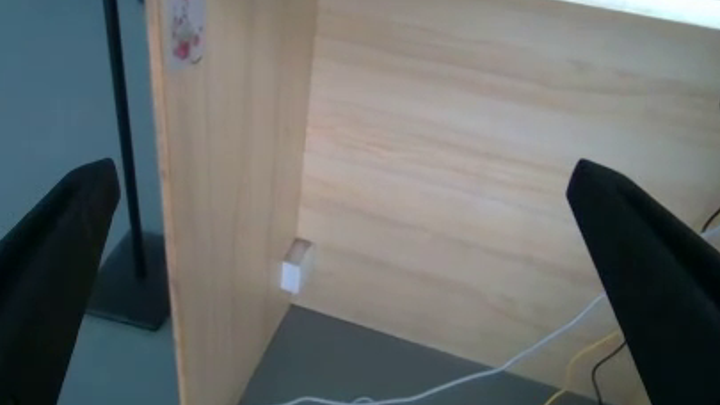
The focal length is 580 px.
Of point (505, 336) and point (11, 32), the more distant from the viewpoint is point (11, 32).
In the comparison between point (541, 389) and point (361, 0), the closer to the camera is point (361, 0).
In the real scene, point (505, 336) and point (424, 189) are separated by 0.39 metres, point to point.
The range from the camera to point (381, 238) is 1.17 metres.
